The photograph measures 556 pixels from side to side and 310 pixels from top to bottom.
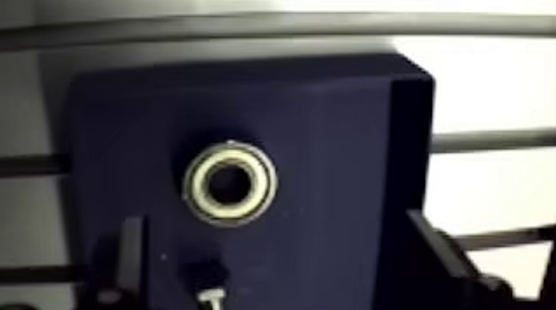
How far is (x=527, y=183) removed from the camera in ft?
0.959

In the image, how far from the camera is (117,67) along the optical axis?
0.233 metres

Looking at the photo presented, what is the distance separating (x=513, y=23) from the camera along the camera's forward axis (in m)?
0.267

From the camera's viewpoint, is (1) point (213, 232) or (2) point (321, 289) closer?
(1) point (213, 232)

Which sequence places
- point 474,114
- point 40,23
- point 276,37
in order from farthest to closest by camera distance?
point 474,114, point 276,37, point 40,23

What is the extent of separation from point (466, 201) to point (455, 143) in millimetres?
27

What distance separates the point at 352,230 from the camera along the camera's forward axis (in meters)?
0.274

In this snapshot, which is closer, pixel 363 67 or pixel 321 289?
pixel 363 67

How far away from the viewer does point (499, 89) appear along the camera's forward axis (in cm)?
27.0

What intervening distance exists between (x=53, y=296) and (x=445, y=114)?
18.0 centimetres

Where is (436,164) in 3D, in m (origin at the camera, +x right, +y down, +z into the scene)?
(0.067, 0.004, 0.277)

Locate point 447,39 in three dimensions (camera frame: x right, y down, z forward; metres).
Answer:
(0.067, -0.045, 0.255)

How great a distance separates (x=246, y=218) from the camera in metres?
0.248

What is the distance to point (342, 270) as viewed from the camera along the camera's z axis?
0.281 metres

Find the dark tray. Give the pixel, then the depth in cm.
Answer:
[345,128], 25.5 cm

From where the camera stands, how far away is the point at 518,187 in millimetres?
292

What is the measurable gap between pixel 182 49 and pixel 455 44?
108 mm

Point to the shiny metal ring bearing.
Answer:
[229,181]

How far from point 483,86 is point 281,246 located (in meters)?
0.106
